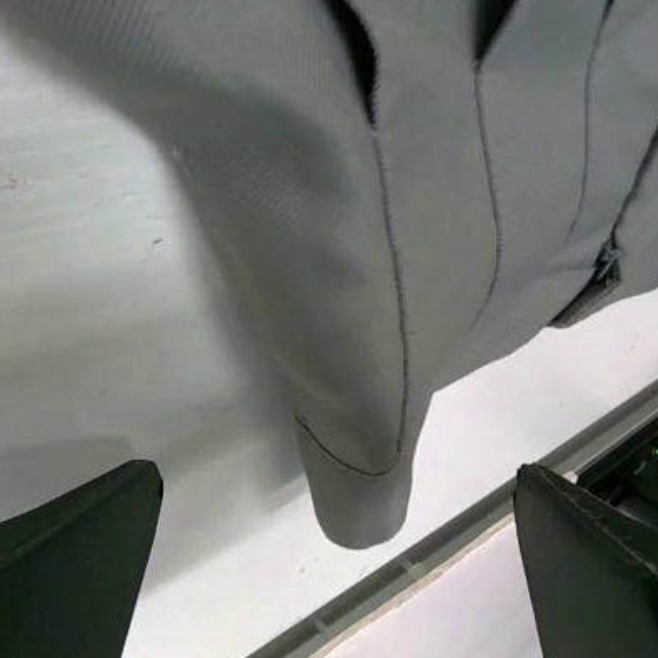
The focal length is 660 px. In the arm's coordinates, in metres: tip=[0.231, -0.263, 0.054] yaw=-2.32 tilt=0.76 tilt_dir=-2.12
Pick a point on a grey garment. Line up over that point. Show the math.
Grey garment: at (412, 170)
Spot straight below the gripper: (231, 389)
Offset right in the picture ≈ 0.039 m
Offset up in the picture ≈ 0.054 m
Picture right, in the arm's axes = (cos(yaw), sin(yaw)) = (cos(-2.32), sin(-2.32)) = (-0.681, -0.732)
Picture up, in the arm's axes = (-sin(yaw), cos(yaw)) = (0.732, -0.681)
Move = offset right × picture right + offset up × picture up = 0.039 × (-0.681, -0.732) + 0.054 × (0.732, -0.681) = (0.013, -0.065) m
Target = tip + move = (0.231, -0.263) + (0.013, -0.065) = (0.244, -0.328) m
Distance to move = √(0.013² + (-0.065)²) = 0.066 m
Lined up to begin with (within 0.02 m)? 0.066 ≥ 0.02, so no
